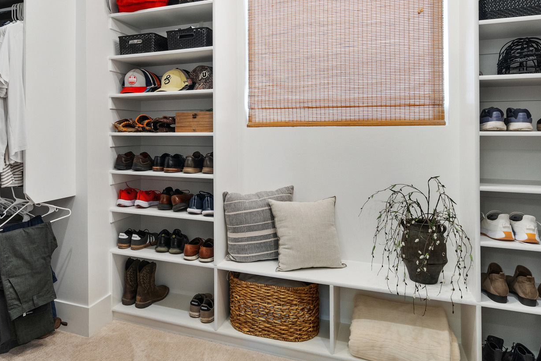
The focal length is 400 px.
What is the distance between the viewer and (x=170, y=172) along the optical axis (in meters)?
2.52

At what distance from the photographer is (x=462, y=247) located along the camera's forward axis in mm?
2365

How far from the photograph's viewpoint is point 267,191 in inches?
103

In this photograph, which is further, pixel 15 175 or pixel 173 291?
pixel 173 291

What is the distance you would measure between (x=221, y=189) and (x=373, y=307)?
1.07 m

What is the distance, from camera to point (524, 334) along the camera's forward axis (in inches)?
96.6

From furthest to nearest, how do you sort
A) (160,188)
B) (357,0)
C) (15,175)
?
(160,188)
(357,0)
(15,175)

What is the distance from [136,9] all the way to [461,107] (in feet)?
6.53

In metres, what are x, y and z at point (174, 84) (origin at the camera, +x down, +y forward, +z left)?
(-0.62, 2.46, 0.62)

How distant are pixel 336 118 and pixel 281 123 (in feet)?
1.13

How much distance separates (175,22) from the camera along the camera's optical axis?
268cm

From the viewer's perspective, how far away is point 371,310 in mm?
2417

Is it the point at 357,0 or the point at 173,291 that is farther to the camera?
the point at 173,291

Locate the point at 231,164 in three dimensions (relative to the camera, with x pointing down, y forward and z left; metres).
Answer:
(-0.11, 2.59, 0.27)

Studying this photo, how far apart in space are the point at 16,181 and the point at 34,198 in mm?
139

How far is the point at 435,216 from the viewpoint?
2.25 meters

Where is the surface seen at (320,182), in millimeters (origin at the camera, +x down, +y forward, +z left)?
(1, 2613, -293)

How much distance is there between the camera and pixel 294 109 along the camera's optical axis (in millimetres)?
2598

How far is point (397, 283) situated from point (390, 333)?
252 millimetres

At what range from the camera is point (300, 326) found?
2.39m

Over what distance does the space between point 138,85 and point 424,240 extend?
1890 millimetres

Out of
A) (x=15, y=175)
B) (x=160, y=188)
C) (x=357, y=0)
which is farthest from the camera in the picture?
(x=160, y=188)

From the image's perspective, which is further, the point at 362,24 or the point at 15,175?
the point at 362,24
